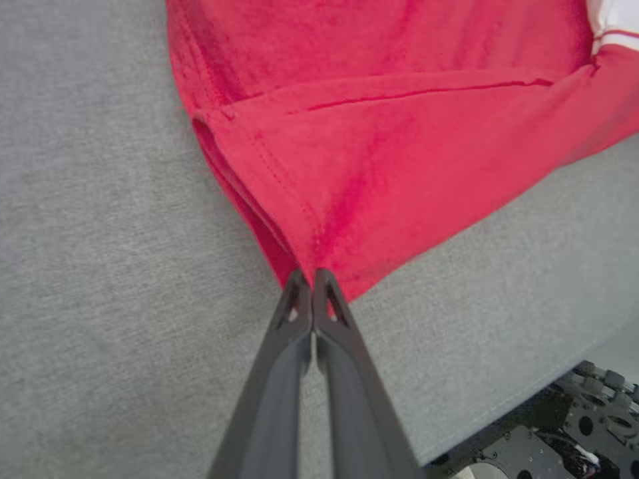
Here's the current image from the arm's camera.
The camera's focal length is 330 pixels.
Tell me which of the red garment at pixel <387, 153> and the surface at <592, 261> is more distant from the lens. Use a full sentence. As for the red garment at pixel <387, 153> and the surface at <592, 261>, the farther away is the surface at <592, 261>.
Tell me which of the surface at <130, 336> and the surface at <465, 229> is more distant from the lens. Use a full sentence. As for the surface at <130, 336> and the surface at <465, 229>, the farther away is the surface at <465, 229>.
Tell me which of the surface at <583, 40> and the surface at <207, 217> is more distant from the lens. Use a full sentence. As for the surface at <583, 40> and the surface at <207, 217>, the farther away is the surface at <583, 40>.
